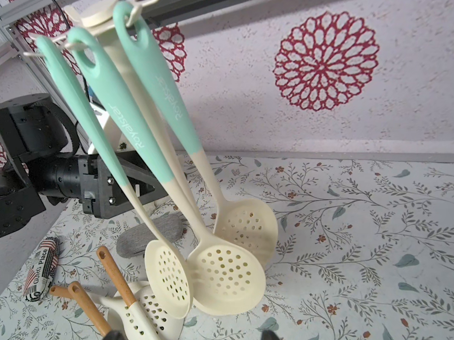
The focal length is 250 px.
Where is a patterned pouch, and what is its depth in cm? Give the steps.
Position in the image: (40, 270)
Opposite edges: (32, 301), (51, 237)
Span in the image = sqrt((51 - 32)^2 + (301 - 237)^2) = 67 px
Physical span ≈ 15.6 cm
Depth = focal length * physical span / span in the image = 250 * 15.6 / 67 = 58.2 cm
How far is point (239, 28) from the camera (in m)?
0.465
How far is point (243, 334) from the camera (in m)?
0.399
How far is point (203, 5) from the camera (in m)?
0.366
